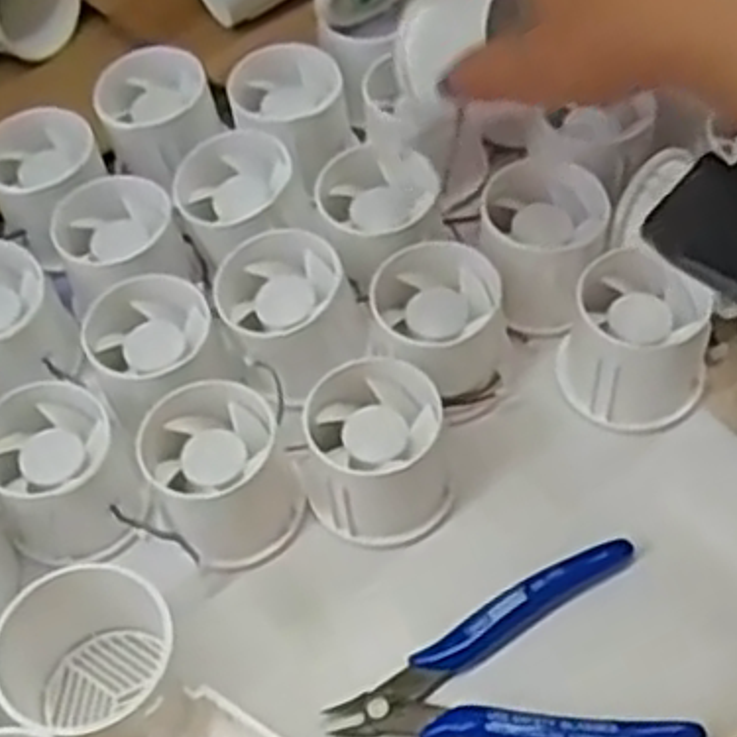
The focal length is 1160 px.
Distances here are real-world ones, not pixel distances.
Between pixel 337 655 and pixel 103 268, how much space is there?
18.8 cm

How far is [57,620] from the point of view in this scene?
422mm

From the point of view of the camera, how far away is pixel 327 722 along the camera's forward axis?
39.9 centimetres

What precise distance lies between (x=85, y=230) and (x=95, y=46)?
0.598ft

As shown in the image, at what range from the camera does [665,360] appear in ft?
1.449

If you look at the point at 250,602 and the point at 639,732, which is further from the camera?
the point at 250,602

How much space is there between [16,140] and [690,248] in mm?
317

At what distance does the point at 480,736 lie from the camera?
1.273 ft

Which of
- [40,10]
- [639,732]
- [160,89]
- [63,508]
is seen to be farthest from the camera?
[40,10]

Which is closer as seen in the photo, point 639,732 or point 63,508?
point 639,732

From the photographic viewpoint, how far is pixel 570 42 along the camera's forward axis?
382 millimetres

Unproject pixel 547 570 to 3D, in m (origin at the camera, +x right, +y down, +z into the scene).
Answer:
(0.065, 0.074, 0.421)

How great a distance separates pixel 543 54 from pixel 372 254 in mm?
123

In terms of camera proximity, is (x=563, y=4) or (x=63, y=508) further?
(x=63, y=508)

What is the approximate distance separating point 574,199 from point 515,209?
25 mm

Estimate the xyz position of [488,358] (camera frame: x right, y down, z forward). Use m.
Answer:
(0.047, -0.004, 0.460)

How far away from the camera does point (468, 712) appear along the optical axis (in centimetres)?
39.1

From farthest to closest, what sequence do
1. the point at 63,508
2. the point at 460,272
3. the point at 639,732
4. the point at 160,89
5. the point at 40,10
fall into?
the point at 40,10
the point at 160,89
the point at 460,272
the point at 63,508
the point at 639,732

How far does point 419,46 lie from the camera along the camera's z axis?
48.0cm

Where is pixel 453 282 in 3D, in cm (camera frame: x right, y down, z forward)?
(3.4, -3.4, 46.9)

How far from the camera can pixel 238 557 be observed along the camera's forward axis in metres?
0.443

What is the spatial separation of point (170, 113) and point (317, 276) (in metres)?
0.129

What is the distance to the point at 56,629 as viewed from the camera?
42.1cm
